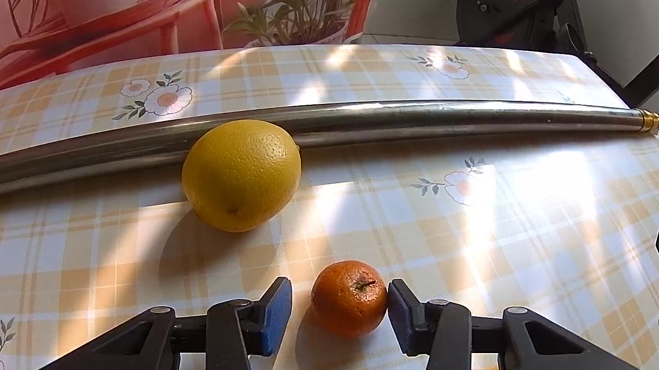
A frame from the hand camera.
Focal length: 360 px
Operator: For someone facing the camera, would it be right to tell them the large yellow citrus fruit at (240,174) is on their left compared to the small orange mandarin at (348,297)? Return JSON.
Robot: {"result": "no"}
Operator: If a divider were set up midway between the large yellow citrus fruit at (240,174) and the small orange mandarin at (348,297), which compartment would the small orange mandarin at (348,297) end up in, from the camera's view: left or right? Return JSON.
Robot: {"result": "right"}
